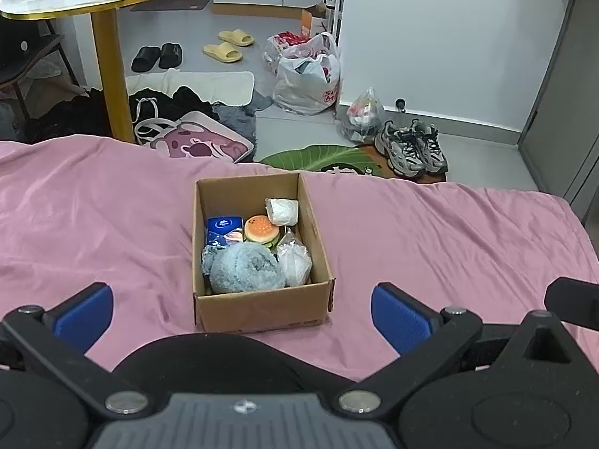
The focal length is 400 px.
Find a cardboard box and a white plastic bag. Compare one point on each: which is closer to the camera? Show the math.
Cardboard box: at (302, 306), depth ≈ 41.7 cm
White plastic bag: at (308, 67), depth ≈ 141.3 cm
Compare the depths: 41.7 < 141.3
Answer: cardboard box
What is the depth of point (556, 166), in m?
1.17
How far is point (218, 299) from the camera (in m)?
0.39
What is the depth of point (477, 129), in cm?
146.2
